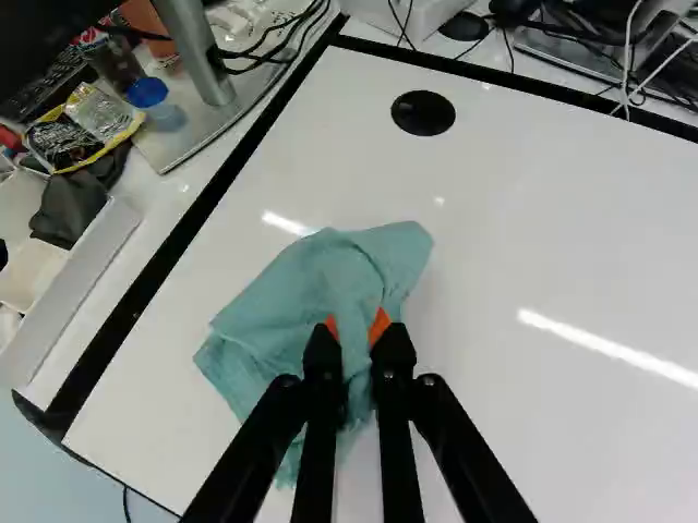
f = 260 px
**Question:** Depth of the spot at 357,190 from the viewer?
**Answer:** 31.6 cm.

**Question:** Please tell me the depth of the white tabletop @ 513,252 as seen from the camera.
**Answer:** 28.4 cm.

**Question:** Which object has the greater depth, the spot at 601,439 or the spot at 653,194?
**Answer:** The spot at 653,194.

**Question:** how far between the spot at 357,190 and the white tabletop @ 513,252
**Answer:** 19.1 cm.

